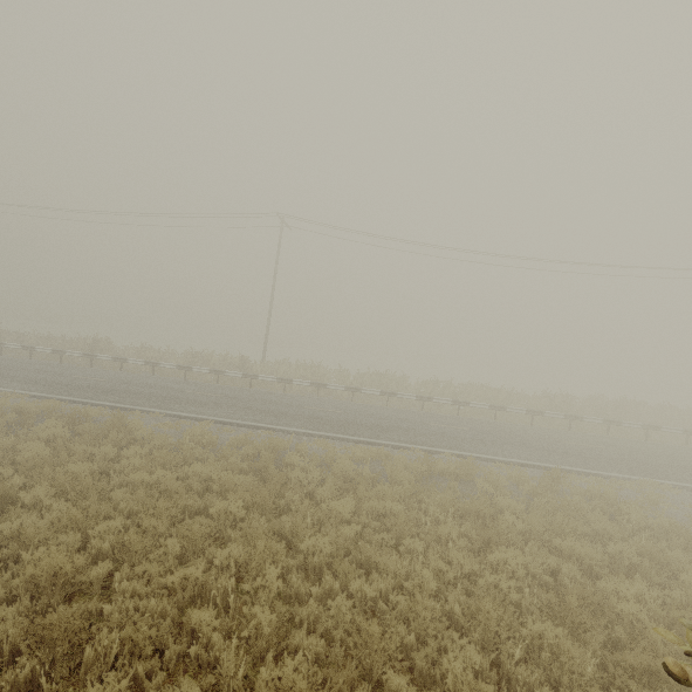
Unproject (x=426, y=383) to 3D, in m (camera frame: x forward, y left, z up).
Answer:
(23.34, -4.98, -2.40)

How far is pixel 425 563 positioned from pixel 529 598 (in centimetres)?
172

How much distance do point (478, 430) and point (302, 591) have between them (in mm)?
13324

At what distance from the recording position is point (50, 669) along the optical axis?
406cm

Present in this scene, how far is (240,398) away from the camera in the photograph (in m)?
17.8

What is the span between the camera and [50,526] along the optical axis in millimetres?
5956

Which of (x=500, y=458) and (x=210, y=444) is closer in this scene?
(x=210, y=444)

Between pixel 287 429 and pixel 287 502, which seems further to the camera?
pixel 287 429

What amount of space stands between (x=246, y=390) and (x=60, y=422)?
1027 centimetres

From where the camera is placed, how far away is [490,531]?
777 cm

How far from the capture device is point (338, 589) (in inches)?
222

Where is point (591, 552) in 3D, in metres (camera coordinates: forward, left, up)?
(7.46, -4.86, -4.11)

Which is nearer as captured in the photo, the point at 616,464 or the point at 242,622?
the point at 242,622

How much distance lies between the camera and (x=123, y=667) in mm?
4160

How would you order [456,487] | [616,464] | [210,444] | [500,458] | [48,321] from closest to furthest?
[456,487] → [210,444] → [500,458] → [616,464] → [48,321]

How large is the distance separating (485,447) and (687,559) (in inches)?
271

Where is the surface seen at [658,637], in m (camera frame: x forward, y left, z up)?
(5.02, -4.16, -3.90)

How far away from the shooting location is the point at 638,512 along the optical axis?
1014 cm

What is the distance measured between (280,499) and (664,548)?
8.43 meters

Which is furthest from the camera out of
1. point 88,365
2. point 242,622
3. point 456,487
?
point 88,365

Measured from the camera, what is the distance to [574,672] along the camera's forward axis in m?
4.92

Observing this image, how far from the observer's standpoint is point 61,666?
416 centimetres

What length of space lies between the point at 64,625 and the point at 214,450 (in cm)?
677
